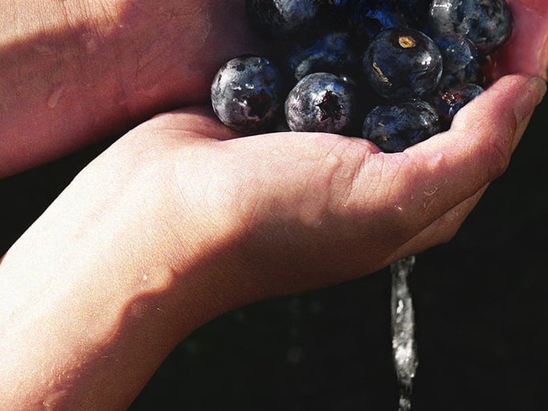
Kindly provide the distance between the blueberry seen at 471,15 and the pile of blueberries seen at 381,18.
My estimate is 22 mm.
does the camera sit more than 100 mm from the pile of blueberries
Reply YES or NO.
YES.
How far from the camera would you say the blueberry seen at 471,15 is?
Somewhere near 265 mm.
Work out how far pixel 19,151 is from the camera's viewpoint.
Roughly 287 mm.
